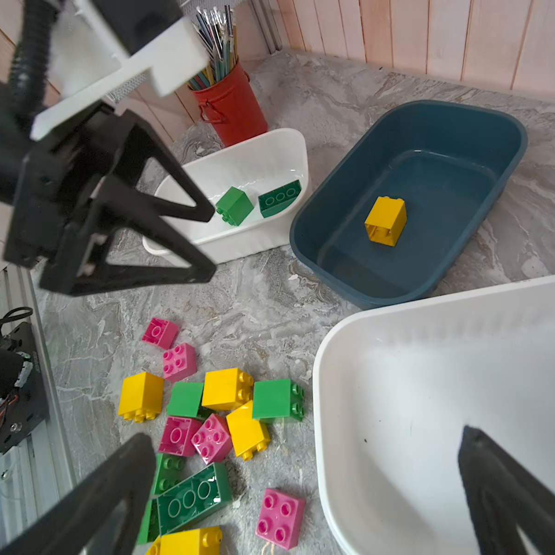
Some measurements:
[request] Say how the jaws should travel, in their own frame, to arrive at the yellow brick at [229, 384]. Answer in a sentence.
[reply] In the gripper's frame, the offset from the fingertips to the yellow brick at [229, 384] is 7.2 cm left, 14.9 cm down and 17.2 cm forward.
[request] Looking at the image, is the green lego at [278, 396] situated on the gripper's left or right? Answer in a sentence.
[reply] Aligning the TCP with the green lego at [278, 396] requires a shift to the left.
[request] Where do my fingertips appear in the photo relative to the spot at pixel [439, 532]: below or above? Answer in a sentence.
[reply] In the photo, the fingertips are above the spot at pixel [439, 532].
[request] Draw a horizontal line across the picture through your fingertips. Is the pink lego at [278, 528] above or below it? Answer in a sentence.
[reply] The pink lego at [278, 528] appears below the fingertips in the picture.
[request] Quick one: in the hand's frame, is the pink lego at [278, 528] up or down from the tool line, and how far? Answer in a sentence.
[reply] The up/down offset of the pink lego at [278, 528] from the tool axis, in the gripper's own frame, is 19.4 cm down.
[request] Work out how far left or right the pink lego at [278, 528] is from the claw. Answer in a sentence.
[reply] Compared with the fingertips, the pink lego at [278, 528] sits off to the side by 1.7 cm left.
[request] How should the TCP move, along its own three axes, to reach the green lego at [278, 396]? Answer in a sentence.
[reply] Using the gripper's own axes, the move from the fingertips to the green lego at [278, 396] is 2.0 cm left, 14.0 cm down and 15.0 cm forward.
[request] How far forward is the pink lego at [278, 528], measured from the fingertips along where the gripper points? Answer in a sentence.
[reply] Counting only the direction the gripper points, the pink lego at [278, 528] is ahead of the jaw tips by 7.3 cm.
